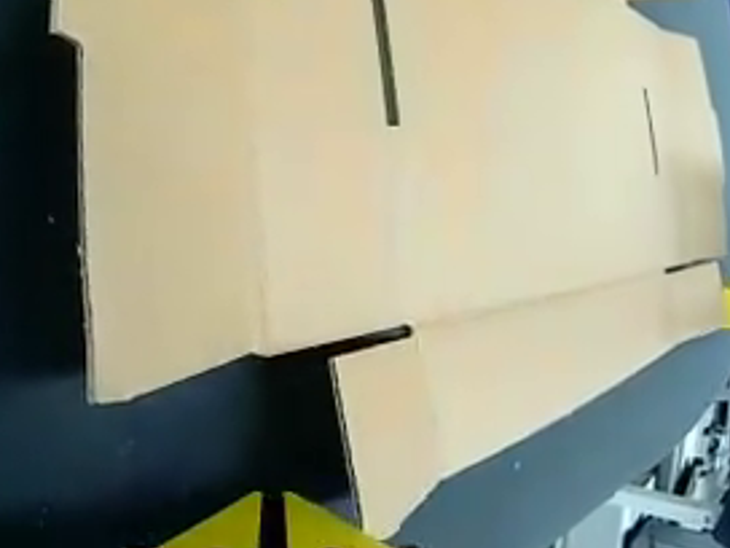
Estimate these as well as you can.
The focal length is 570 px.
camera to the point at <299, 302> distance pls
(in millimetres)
approx. 109 mm
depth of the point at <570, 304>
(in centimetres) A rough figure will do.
approx. 18 cm
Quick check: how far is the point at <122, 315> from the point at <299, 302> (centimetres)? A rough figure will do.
approx. 4 cm
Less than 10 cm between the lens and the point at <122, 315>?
yes
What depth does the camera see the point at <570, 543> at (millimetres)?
approx. 1593 mm
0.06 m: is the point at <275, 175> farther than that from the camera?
yes
